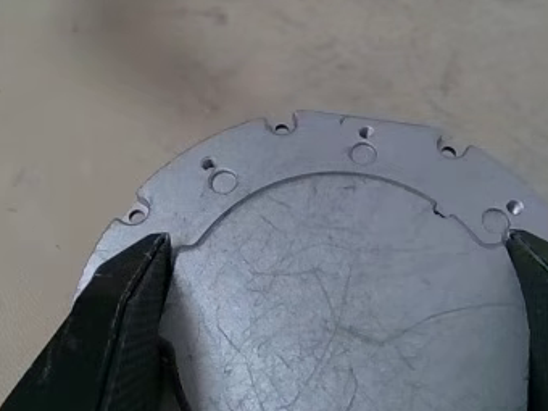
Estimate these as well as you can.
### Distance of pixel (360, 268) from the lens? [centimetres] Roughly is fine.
Roughly 10 cm.

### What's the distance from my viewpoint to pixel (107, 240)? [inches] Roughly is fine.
Roughly 4 in.

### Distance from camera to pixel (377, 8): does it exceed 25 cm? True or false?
False.

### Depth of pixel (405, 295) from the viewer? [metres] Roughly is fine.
Roughly 0.10 m.

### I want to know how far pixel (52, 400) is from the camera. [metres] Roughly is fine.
Roughly 0.07 m.

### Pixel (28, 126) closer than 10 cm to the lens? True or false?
False.

